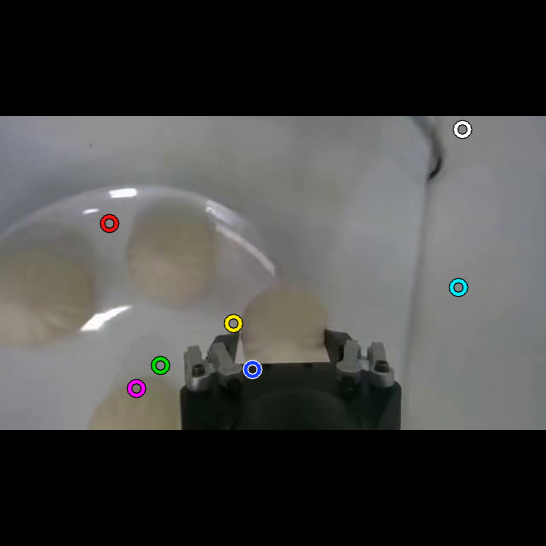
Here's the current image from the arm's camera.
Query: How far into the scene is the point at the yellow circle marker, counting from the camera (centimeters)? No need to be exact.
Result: Close to 30 centimeters.
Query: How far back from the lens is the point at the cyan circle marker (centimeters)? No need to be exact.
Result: 38 centimeters, roughly.
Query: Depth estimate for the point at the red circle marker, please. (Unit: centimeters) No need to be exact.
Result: That's 26 centimeters.
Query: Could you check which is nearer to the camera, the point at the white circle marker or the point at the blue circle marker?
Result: Pretty sure it's the point at the blue circle marker.
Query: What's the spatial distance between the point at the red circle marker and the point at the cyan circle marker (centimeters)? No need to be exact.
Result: 43 centimeters
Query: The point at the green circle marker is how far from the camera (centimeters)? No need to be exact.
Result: It's about 28 centimeters away.
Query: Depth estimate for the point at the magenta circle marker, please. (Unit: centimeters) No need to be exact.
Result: It's about 27 centimeters away.
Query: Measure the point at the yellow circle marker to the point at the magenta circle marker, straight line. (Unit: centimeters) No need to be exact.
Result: 11 centimeters or so.
